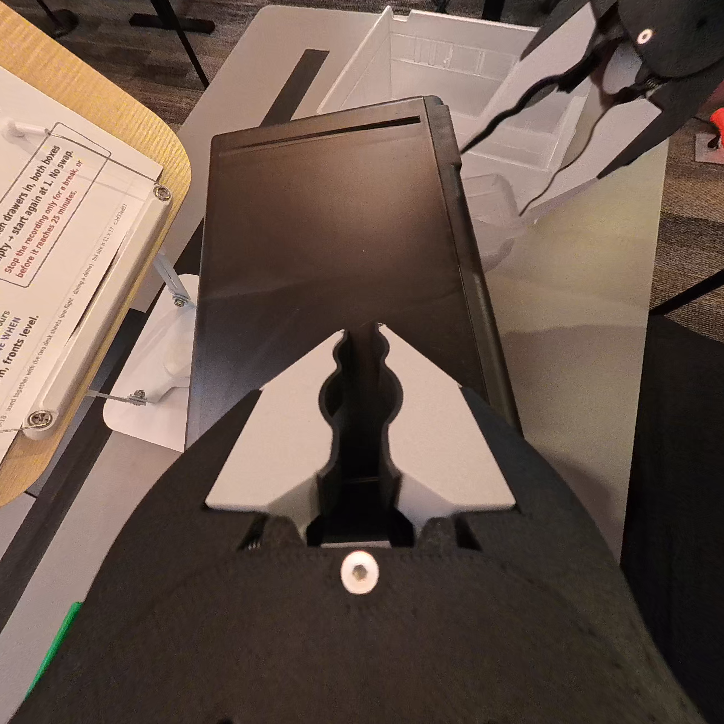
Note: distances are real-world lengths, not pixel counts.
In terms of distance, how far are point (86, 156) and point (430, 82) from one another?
476 mm

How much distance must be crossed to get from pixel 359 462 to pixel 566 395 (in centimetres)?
31.1

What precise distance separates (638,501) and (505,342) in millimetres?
208

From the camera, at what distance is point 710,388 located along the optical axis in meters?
0.34

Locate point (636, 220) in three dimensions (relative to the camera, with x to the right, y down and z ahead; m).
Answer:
(0.359, -0.185, 0.398)

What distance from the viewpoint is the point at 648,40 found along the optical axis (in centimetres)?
17.3

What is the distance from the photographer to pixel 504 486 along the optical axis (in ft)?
0.22

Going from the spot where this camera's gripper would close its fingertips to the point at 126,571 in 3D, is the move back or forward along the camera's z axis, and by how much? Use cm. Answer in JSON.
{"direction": "back", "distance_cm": 9.9}

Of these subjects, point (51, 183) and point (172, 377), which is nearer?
point (51, 183)

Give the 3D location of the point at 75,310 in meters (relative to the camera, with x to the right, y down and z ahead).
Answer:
(-0.210, -0.038, 0.222)

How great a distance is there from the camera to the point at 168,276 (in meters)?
0.35

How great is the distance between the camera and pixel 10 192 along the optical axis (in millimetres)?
209

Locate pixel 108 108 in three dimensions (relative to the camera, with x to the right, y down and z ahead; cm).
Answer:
(-20.6, -20.7, 24.8)

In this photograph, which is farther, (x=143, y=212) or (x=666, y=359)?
(x=666, y=359)

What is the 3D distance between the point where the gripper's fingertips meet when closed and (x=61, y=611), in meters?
0.46

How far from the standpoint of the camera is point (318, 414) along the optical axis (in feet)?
0.28

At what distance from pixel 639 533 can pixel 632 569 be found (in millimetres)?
34

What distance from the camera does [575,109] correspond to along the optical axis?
400mm

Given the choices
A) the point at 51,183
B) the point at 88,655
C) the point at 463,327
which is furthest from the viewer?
the point at 51,183

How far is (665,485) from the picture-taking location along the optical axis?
313 mm

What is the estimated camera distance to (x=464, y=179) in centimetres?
36.8

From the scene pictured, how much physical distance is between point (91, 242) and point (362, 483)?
270 mm

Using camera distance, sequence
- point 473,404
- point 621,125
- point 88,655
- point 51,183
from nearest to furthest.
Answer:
point 88,655 → point 473,404 → point 621,125 → point 51,183

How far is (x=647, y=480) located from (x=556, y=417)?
0.10m

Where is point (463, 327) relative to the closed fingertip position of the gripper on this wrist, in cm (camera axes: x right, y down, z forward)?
(5.0, -0.2, -0.1)

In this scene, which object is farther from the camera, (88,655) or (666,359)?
(666,359)

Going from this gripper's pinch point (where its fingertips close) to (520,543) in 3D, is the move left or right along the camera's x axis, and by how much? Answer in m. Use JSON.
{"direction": "right", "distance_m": 0.029}
